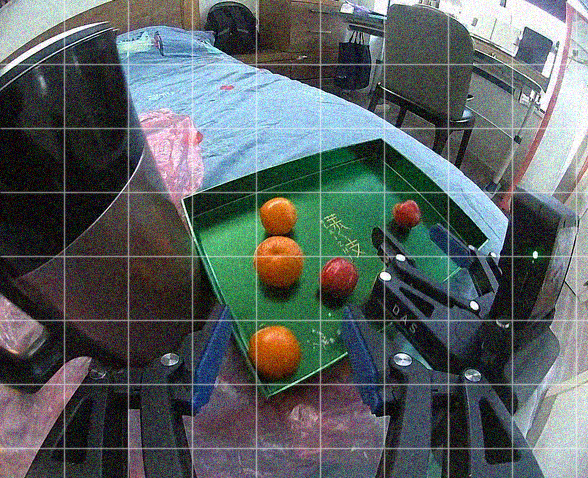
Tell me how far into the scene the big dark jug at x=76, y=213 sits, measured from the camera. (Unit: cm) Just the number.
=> 7.6
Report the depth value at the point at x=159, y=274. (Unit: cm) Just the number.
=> 14.2
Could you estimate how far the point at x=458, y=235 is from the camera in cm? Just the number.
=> 28.5
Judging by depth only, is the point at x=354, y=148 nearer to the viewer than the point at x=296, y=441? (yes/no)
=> No
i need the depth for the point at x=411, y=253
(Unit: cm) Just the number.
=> 26.6
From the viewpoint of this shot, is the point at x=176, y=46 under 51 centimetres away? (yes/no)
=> No
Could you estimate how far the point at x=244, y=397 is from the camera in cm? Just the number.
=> 16.2
